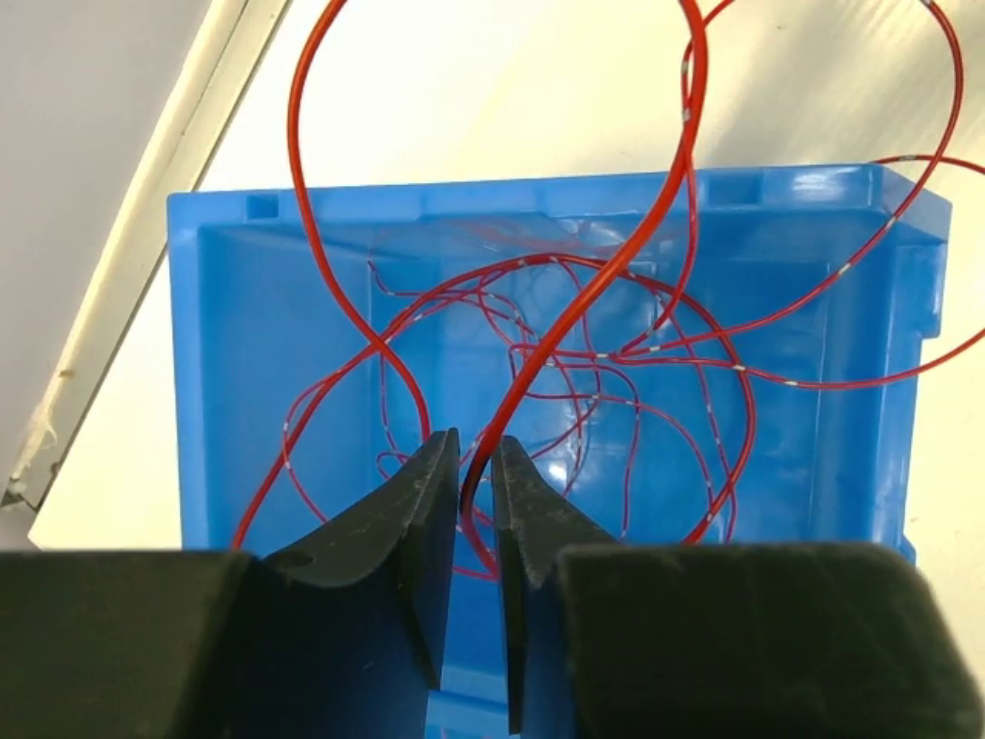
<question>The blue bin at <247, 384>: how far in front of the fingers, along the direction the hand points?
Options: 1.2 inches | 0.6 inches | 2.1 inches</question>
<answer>2.1 inches</answer>
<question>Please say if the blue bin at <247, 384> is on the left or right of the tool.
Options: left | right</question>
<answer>left</answer>
